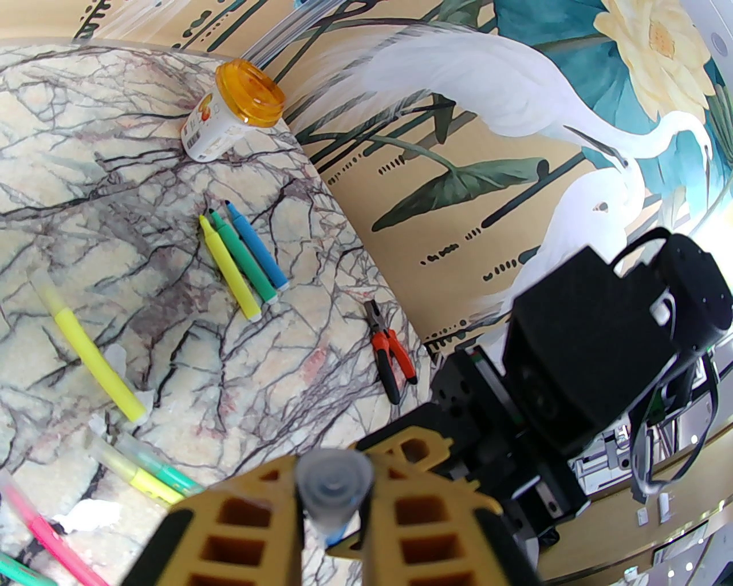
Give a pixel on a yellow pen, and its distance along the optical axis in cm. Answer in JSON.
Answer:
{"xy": [229, 269], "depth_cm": 37.3}

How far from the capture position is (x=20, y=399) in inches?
6.63

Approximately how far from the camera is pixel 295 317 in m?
0.441

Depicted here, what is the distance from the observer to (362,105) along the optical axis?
66.3 cm

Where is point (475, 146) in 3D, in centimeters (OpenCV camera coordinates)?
(25.5, -24.2, 62.0)

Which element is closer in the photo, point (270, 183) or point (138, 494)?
point (138, 494)

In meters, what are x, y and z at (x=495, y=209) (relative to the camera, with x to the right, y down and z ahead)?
(0.298, -0.132, 0.645)

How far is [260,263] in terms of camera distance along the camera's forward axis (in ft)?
1.384

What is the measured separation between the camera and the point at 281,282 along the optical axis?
42.8cm

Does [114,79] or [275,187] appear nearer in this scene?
[114,79]

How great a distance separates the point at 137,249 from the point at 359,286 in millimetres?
372

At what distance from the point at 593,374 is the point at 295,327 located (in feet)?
1.252

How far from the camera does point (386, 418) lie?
1.631 ft

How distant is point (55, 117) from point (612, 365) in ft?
1.393

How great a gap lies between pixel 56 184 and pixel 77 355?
0.486 ft

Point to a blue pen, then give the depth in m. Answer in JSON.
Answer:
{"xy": [257, 246], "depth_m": 0.420}

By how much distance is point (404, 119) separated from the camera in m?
0.647

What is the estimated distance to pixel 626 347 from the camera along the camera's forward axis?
68mm

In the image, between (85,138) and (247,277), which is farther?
(247,277)
